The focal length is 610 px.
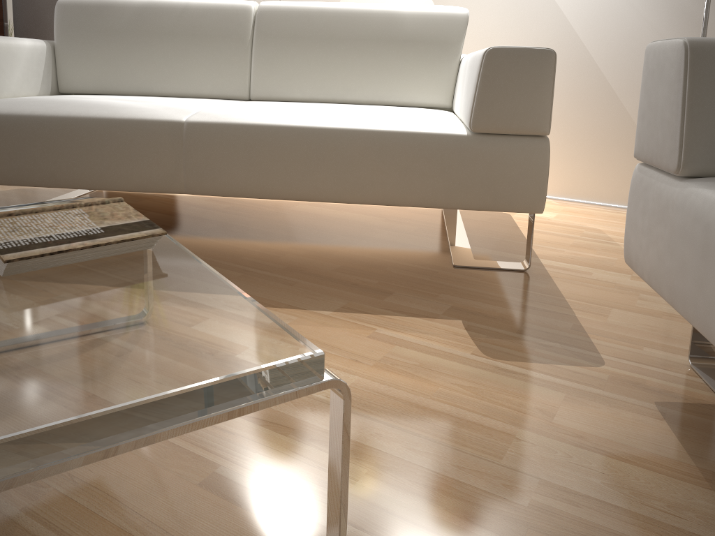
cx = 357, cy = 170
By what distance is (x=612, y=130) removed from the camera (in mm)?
2429

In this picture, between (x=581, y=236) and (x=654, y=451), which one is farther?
(x=581, y=236)

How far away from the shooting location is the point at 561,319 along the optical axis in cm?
131

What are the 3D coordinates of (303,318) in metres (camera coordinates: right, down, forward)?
(-0.11, 0.31, 1.27)

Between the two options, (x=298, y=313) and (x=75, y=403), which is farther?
(x=298, y=313)

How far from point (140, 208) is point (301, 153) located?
0.96m

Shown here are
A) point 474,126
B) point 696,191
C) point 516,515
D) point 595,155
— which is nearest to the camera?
point 516,515

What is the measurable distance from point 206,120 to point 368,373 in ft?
2.51

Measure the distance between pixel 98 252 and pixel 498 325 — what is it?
2.66ft

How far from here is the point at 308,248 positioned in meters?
1.76

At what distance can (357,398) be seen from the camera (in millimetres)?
968

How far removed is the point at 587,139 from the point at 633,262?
154 cm

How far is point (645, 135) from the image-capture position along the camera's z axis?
3.28 ft

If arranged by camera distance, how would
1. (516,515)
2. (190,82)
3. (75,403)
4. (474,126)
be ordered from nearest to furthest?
1. (75,403)
2. (516,515)
3. (474,126)
4. (190,82)

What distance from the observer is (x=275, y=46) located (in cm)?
207

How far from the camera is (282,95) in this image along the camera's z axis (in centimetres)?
207

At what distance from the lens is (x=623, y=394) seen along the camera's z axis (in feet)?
3.31

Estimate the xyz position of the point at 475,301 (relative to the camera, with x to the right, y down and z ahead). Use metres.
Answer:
(0.27, 0.30, 1.40)

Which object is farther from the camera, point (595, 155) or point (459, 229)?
point (595, 155)

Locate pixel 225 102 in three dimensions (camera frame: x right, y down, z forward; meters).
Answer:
(-0.40, -0.20, 1.86)

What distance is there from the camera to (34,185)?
156cm

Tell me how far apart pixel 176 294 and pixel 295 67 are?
1.44 metres

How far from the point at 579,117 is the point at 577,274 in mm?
1057
